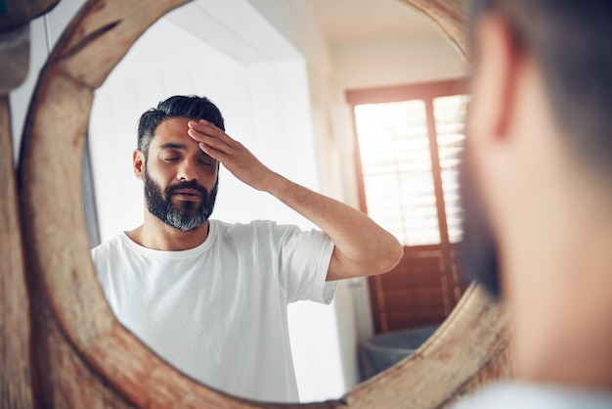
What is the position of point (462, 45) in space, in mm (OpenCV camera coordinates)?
(147, -149, 522)

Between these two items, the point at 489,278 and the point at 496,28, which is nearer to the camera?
the point at 496,28

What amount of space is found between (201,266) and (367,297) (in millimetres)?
167

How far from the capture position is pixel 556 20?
35 centimetres

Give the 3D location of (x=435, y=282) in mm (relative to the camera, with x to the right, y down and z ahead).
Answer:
(125, 75, 537)

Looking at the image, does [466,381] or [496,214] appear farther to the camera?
[466,381]

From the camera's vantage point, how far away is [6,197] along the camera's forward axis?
55 centimetres

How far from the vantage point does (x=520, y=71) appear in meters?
0.36

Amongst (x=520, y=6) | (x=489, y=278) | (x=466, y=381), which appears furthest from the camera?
(x=466, y=381)

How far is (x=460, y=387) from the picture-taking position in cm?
53

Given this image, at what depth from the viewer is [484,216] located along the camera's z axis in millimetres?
394

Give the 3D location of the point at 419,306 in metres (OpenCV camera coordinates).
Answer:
(0.11, 0.10, 0.55)

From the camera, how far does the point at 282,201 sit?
54cm

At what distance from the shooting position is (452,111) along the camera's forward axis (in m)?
0.51

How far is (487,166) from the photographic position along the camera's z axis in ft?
1.26

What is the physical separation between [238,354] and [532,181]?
0.32 m

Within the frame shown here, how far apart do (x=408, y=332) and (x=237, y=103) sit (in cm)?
28

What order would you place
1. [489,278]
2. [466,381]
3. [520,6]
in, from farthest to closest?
[466,381], [489,278], [520,6]

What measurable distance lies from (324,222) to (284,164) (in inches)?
2.7

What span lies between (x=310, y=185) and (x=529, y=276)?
0.74 ft

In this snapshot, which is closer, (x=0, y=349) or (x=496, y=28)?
(x=496, y=28)

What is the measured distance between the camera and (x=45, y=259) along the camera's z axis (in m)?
0.55

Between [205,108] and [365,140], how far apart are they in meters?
0.16
